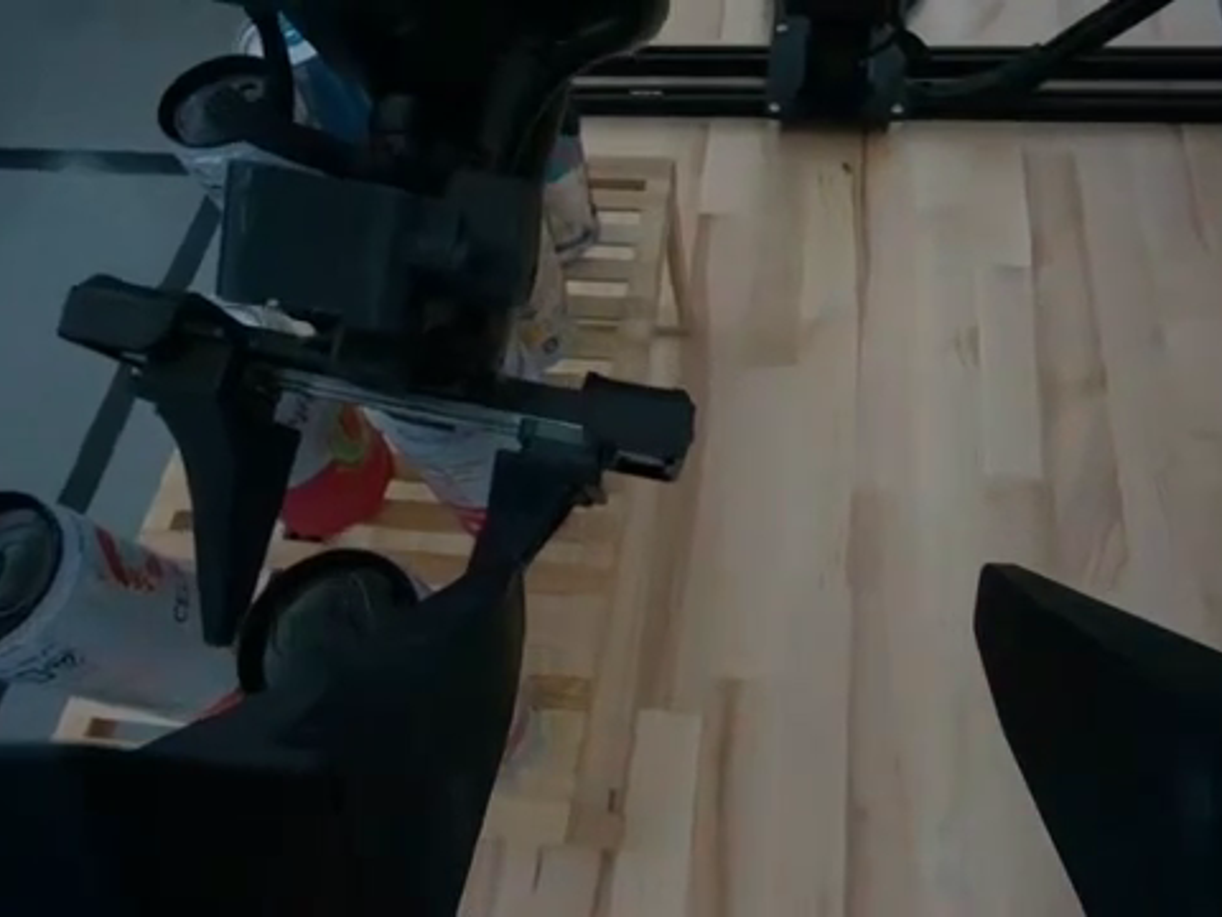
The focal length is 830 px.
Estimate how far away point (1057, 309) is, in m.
0.650
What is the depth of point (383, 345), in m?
0.224
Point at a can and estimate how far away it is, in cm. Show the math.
Location: (31, 599)
Edge pixels: (47, 686), (87, 517)
Span in pixels = √((87 - 47)² + (686 - 517)²) = 174 px
True span ≈ 5.7 cm
Depth = focal length × true span / span in pixels = 830 × 5.7 / 174 = 27.2 cm
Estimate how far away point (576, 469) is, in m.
0.230
